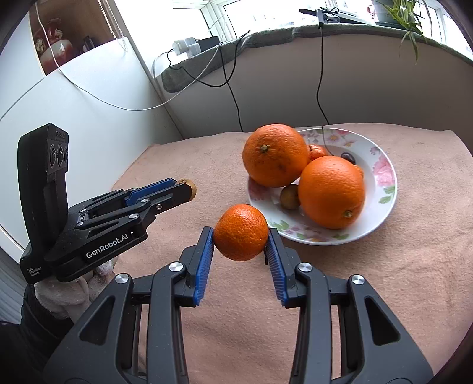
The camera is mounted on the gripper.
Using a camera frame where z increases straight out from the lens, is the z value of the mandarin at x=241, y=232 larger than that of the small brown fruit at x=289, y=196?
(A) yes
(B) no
(B) no

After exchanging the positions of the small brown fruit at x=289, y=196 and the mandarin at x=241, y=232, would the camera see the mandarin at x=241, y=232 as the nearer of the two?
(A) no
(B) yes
(A) no

